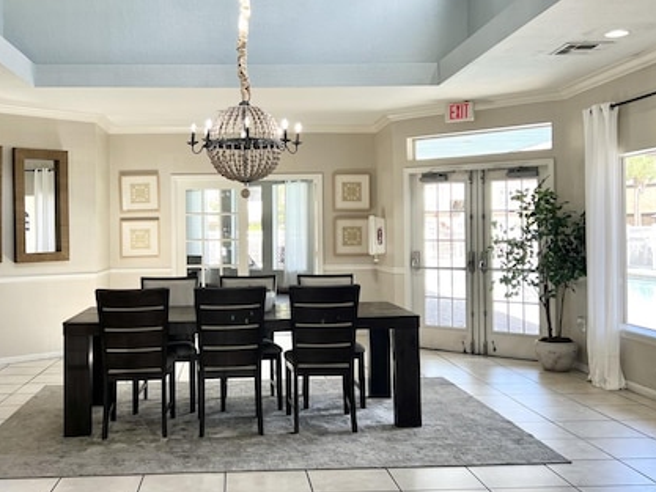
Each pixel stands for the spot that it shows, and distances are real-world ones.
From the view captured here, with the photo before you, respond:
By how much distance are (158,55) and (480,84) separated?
3.04m

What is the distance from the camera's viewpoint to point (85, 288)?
7.15 m

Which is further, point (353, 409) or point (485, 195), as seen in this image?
point (485, 195)

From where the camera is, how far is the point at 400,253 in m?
7.65

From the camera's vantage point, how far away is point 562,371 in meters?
6.37

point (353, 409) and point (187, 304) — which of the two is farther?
point (187, 304)

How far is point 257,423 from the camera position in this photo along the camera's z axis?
4528 millimetres

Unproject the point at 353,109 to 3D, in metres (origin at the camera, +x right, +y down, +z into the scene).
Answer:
(0.27, -1.52, 7.35)

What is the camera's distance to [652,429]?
4574 millimetres

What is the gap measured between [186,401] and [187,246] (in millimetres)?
3420

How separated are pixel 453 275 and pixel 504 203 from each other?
3.10ft

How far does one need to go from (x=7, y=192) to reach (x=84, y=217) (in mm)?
887

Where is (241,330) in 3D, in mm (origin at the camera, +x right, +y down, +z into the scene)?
(-558, 543, 4225)

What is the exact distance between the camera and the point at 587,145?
5.88m

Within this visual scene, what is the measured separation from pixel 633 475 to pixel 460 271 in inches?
145

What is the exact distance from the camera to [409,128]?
756 centimetres

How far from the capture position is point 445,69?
609cm

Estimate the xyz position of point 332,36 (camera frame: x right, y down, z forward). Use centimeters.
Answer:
(4, -206, 651)

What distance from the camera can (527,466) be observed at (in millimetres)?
3849

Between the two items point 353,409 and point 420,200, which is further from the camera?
point 420,200

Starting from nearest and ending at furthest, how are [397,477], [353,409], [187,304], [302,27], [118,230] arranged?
[397,477]
[353,409]
[187,304]
[302,27]
[118,230]

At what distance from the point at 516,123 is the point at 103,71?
4.10 metres

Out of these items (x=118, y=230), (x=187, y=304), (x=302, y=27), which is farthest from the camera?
(x=118, y=230)
